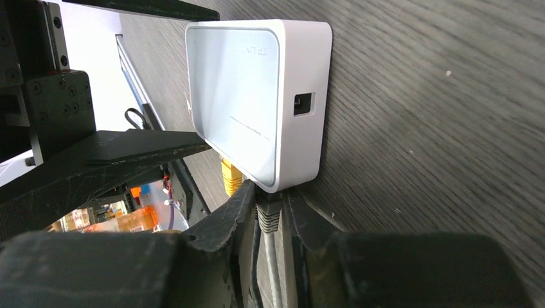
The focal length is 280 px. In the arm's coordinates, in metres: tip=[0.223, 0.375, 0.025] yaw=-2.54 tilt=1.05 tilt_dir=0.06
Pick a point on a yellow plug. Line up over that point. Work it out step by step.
Yellow plug: at (229, 179)
Going straight down, the gripper lands at: (287, 180)
Gap right in the image: about -0.034 m
Gap up in the image: about -0.009 m
Image right, in the arm's axes = (cos(yaw), sin(yaw)) = (cos(-2.54), sin(-2.54)) = (-0.824, -0.566)
Image up, in the arm's axes = (-sin(yaw), cos(yaw)) = (0.566, -0.824)
Move = gap right * image right + gap up * image up = -0.034 * (-0.824, -0.566) + (-0.009) * (0.566, -0.824) = (0.023, 0.027) m
Target = tip + move = (0.223, 0.375) + (0.023, 0.027) = (0.246, 0.402) m
Length of the move = sqrt(0.023^2 + 0.027^2) = 0.035 m
Lined up already (within 0.02 m)? 0.035 >= 0.02, so no
